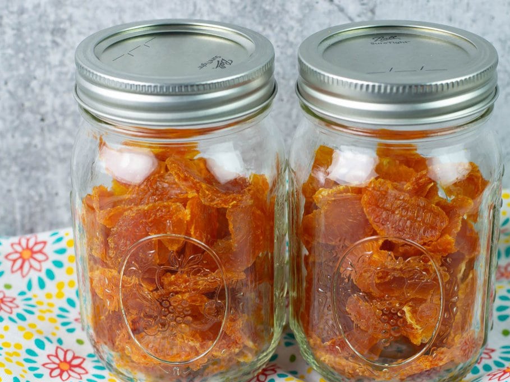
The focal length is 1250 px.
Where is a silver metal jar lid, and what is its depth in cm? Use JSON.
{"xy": [174, 73], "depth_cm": 45.3}
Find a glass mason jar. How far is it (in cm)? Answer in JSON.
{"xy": [394, 206], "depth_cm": 45.3}
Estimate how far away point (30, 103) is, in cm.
60.1
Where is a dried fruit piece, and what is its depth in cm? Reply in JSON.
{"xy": [396, 317], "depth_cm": 46.9}
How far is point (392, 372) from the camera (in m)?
0.48
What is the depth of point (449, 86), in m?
0.44
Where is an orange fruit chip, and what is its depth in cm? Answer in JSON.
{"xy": [401, 212], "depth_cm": 45.3}
